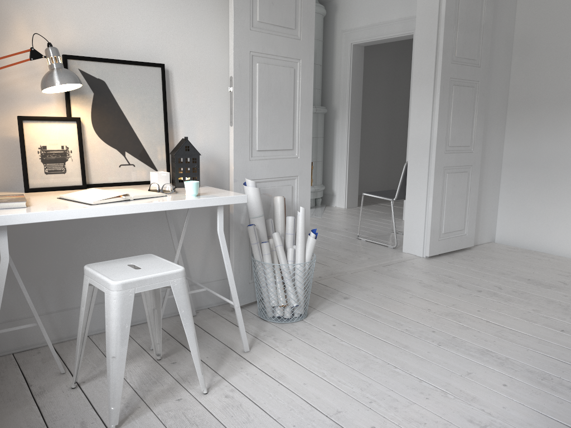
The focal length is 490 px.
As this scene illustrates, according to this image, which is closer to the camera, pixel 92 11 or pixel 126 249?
pixel 92 11

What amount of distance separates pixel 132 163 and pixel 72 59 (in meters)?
0.55

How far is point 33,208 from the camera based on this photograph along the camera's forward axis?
178cm

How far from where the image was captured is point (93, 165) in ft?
7.81

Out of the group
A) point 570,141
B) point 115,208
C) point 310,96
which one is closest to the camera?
point 115,208

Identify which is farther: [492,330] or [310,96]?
[310,96]

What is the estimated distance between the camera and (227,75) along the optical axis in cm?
283

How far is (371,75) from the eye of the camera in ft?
25.4

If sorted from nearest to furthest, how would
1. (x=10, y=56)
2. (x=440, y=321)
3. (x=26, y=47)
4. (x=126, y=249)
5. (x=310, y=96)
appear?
(x=10, y=56)
(x=26, y=47)
(x=126, y=249)
(x=440, y=321)
(x=310, y=96)

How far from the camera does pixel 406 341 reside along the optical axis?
254 centimetres

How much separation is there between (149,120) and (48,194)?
0.64m

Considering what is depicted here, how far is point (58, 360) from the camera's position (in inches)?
84.4

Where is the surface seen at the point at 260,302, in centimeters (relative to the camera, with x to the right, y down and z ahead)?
(-16, 56, 308)

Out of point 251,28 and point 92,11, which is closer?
point 92,11

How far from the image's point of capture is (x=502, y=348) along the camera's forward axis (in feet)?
8.19

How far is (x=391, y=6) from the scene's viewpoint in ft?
18.9

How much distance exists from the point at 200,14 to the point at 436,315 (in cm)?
217

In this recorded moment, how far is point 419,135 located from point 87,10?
9.00 ft

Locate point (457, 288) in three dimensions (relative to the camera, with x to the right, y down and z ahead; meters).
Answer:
(1.19, 0.53, 3.41)

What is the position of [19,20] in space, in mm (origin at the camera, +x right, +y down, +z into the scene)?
(-1170, -843, 2177)

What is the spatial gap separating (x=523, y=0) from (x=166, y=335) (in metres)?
4.21

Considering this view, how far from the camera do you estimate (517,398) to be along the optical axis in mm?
2030

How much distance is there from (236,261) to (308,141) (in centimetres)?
91
